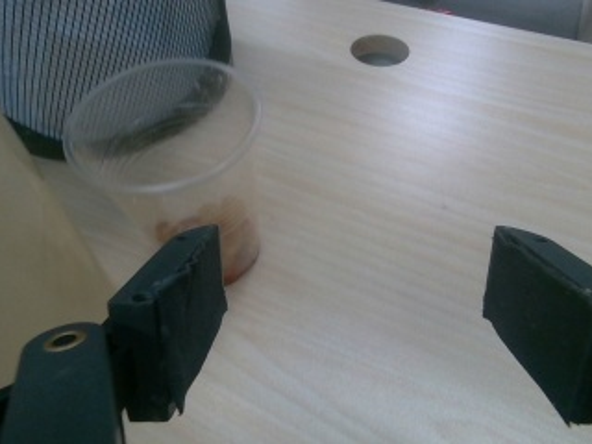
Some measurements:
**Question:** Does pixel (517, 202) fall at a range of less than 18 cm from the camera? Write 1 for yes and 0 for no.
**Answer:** 0

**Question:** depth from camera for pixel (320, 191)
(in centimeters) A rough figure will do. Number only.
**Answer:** 25

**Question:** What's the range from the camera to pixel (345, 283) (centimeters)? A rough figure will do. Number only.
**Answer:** 21

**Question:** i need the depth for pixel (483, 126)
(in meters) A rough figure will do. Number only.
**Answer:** 0.27

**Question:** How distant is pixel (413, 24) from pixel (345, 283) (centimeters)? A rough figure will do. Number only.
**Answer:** 27

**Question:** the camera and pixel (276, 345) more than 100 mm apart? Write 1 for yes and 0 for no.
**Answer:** 1

